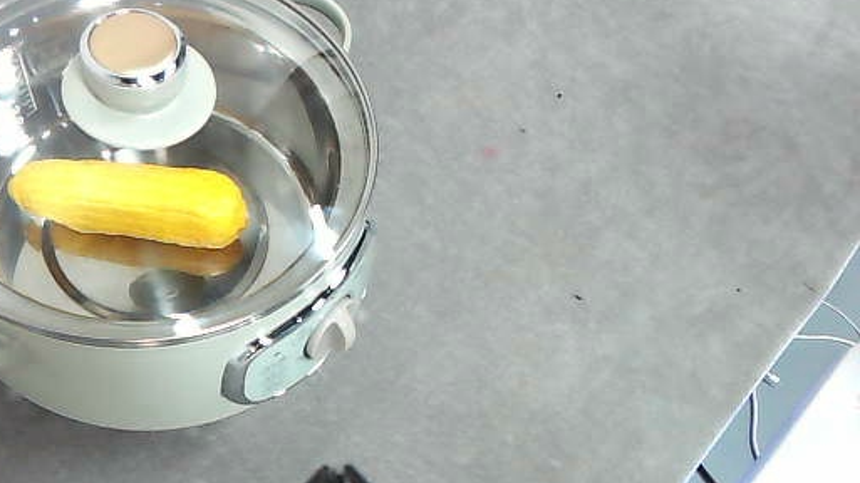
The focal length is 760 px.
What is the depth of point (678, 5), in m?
0.684
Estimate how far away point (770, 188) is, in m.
0.606
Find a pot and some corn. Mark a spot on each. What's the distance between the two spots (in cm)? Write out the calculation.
Pot: pixel (119, 332), depth ≈ 34.1 cm
Corn: pixel (191, 207), depth ≈ 43.1 cm
Offset in the image plane ≈ 7.3 cm
Depth offset = 43.1 − 34.1 = 9.0 cm
Distance = √(offset in the image plane² + depth offset²) = √(7.3² + 9.0²) = 11.6 cm
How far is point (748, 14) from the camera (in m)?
0.691
